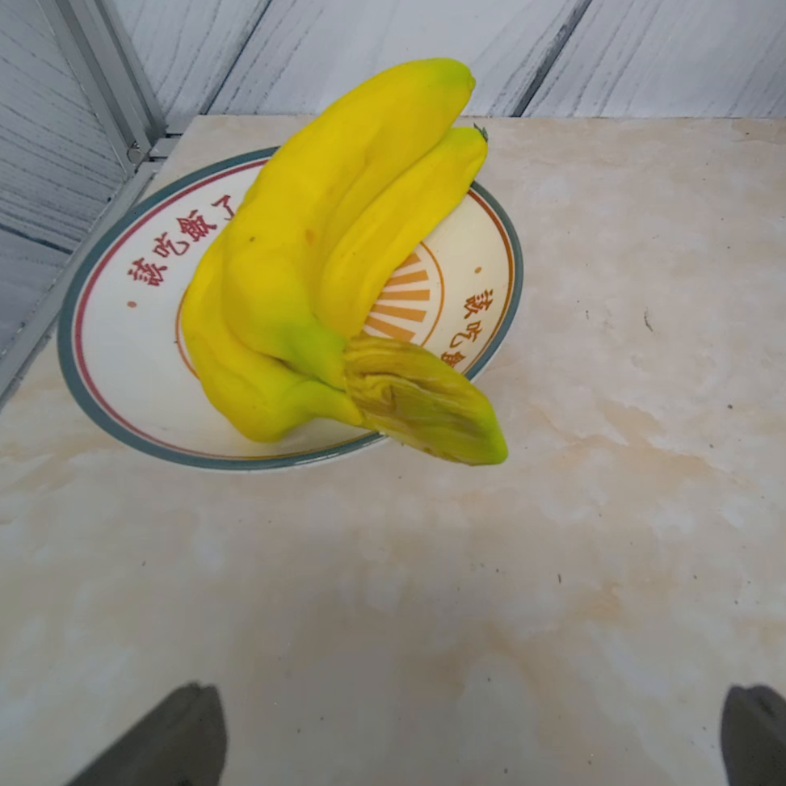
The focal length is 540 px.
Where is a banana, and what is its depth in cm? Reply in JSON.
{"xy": [417, 201], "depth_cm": 24.5}
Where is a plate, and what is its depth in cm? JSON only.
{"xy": [444, 306], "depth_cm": 24.7}
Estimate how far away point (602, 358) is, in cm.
24.1
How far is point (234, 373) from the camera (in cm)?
18.1
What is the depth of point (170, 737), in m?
0.078
